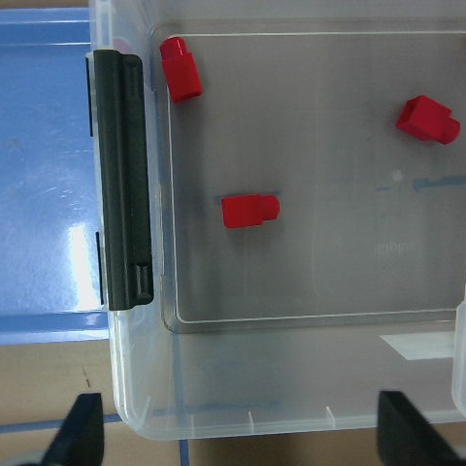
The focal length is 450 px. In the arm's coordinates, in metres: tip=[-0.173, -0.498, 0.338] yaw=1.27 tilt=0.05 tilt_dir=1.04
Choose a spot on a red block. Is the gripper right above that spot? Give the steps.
Red block: pixel (424, 118)
Spot straight below the gripper: (205, 251)
Error right in the image ~ 0.225 m
Error up in the image ~ 0.140 m
Image right, in the arm's axes = (cos(yaw), sin(yaw)) = (cos(1.27), sin(1.27)) = (0.296, 0.955)
Image up, in the arm's axes = (-sin(yaw), cos(yaw)) = (-0.955, 0.296)
Move = error right * image right + error up * image up = 0.225 * (0.296, 0.955) + 0.140 * (-0.955, 0.296) = (-0.067, 0.256) m
Goal = tip + move = (-0.173, -0.498) + (-0.067, 0.256) = (-0.240, -0.242) m
Length of the move = sqrt((-0.067)**2 + 0.256**2) = 0.265 m
Lined up (within 0.02 m)? 0.265 >= 0.02, so no
